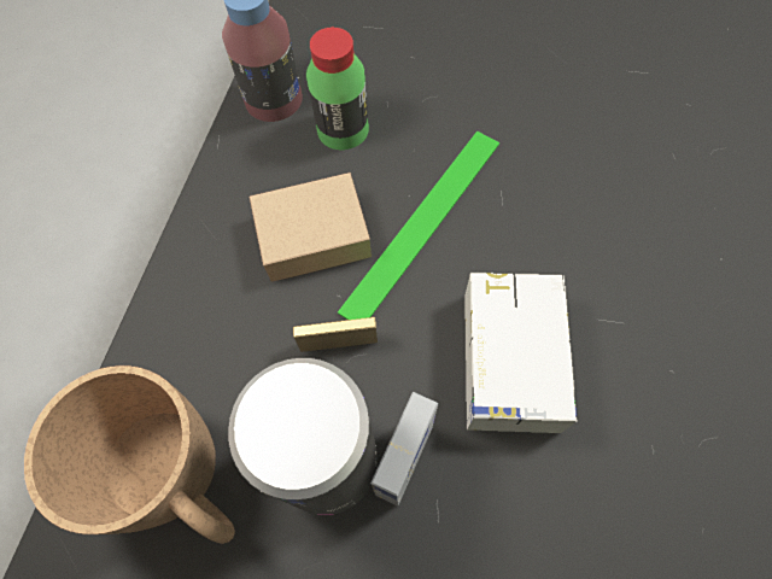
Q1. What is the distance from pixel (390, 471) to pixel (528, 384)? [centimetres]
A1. 11 cm

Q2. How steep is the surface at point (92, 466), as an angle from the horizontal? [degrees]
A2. 81°

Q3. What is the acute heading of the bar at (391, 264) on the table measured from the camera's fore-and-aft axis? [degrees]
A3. 37°

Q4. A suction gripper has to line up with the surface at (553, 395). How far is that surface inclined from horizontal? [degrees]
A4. 0°

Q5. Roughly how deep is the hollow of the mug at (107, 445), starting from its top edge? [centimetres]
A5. 7 cm

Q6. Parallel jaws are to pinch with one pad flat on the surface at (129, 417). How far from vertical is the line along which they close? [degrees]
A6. 79°

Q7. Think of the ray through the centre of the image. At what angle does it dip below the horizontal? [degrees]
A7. 66°

